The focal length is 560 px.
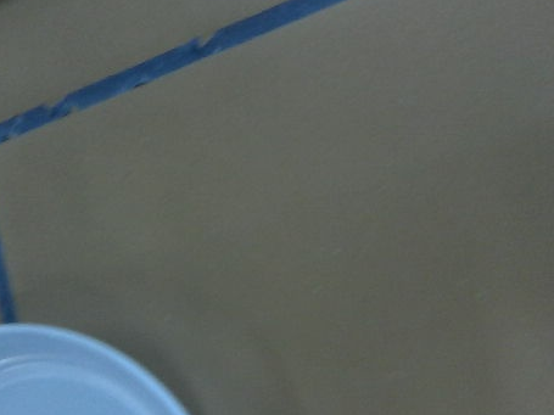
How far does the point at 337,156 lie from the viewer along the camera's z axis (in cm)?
24.3

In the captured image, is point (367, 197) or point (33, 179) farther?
point (33, 179)

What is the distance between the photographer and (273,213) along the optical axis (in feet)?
0.814

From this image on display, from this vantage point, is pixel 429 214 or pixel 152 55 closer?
pixel 429 214

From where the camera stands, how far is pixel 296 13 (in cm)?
24.6

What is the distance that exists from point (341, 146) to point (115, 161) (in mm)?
106

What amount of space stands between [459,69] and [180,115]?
12.1 cm

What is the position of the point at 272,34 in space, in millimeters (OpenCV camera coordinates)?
(-2, -76, 248)

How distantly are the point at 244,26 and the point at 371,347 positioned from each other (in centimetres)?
15.0

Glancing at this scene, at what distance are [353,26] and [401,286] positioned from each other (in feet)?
0.367

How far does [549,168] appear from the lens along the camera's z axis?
22.8cm

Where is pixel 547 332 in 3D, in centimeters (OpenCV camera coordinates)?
(10.6, 4.9, 22.8)

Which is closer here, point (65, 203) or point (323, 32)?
point (323, 32)

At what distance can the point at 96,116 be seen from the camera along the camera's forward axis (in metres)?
0.263

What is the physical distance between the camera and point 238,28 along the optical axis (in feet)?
0.823

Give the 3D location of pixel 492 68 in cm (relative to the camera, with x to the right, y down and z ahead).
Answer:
(8.6, -5.6, 23.1)

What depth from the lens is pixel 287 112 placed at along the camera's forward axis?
0.810 feet

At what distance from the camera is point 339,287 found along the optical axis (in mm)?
242

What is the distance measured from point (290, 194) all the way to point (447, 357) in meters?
0.093

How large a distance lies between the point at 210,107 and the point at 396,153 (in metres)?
0.085

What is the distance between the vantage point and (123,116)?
0.261m
